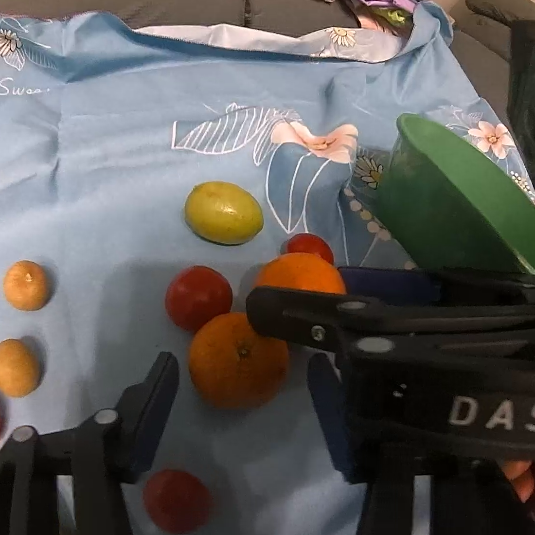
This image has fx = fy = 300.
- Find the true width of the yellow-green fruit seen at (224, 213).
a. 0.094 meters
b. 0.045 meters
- b
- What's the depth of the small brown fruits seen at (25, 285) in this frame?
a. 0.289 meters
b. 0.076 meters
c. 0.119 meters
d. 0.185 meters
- c
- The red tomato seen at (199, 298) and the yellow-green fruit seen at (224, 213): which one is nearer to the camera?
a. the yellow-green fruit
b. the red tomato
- b
